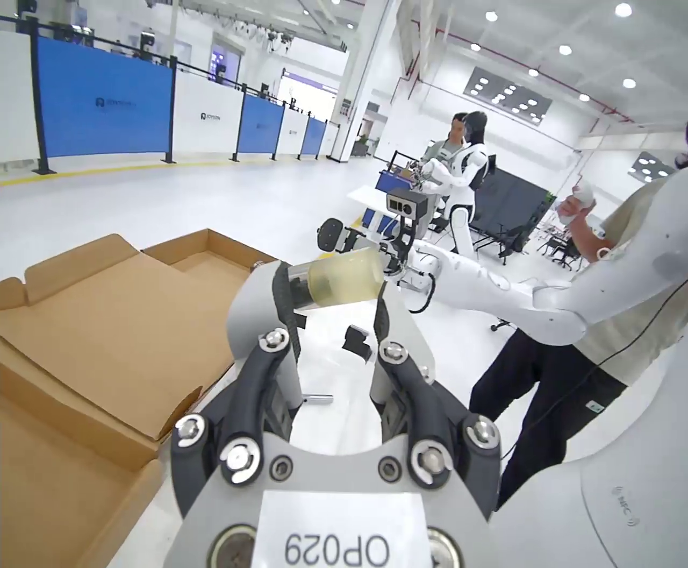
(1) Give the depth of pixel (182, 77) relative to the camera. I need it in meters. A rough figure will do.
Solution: It's about 2.9 meters away.
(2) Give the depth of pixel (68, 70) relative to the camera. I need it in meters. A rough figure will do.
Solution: It's about 1.9 meters away.
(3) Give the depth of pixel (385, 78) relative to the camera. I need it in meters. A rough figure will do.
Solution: It's about 6.2 meters away.
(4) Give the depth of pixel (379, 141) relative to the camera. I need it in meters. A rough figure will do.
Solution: It's about 6.8 meters away.
